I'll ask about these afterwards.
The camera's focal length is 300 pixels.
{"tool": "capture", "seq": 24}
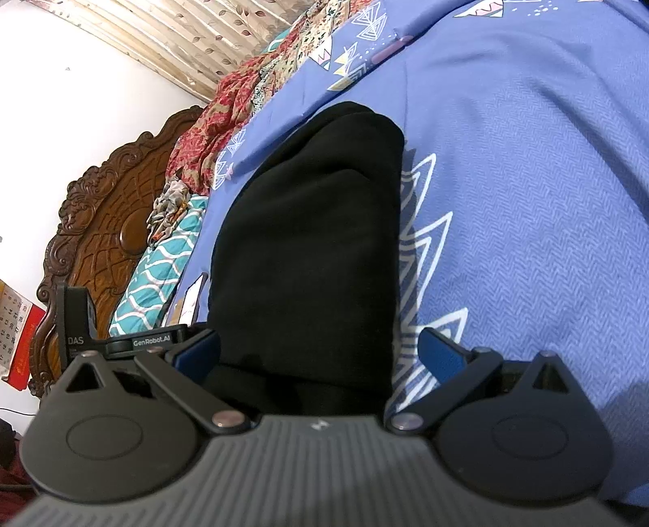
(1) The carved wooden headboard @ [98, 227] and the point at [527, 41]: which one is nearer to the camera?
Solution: point at [527, 41]
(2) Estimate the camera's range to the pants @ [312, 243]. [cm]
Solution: 16.4
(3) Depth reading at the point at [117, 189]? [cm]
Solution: 108.9
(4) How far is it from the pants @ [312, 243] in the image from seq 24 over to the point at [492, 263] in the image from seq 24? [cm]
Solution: 9.3
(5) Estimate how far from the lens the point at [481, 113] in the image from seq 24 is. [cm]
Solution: 16.4
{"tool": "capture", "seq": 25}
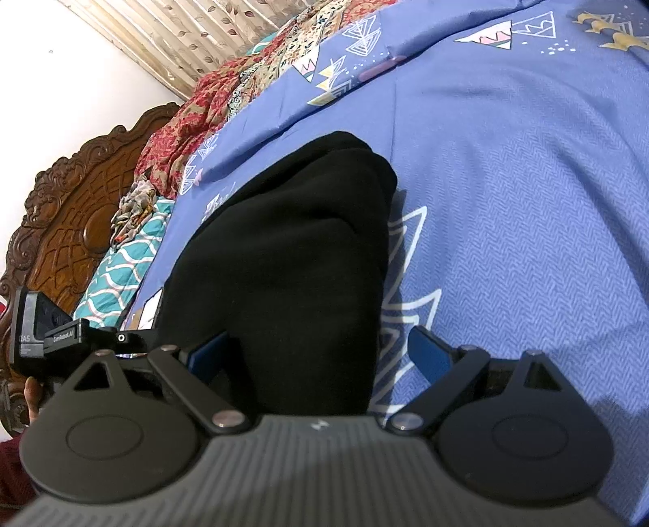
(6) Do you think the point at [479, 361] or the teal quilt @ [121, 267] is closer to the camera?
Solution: point at [479, 361]
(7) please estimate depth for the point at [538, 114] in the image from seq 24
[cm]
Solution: 12.0
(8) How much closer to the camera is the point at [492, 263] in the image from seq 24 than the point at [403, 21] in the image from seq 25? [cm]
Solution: 22.7
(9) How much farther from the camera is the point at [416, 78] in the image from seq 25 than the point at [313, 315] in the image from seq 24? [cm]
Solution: 16.9
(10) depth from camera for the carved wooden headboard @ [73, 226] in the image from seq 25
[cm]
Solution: 90.0
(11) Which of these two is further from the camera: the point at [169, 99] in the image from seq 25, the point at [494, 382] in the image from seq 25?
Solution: point at [169, 99] in the image from seq 25
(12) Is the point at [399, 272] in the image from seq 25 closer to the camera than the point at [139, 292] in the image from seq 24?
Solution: yep
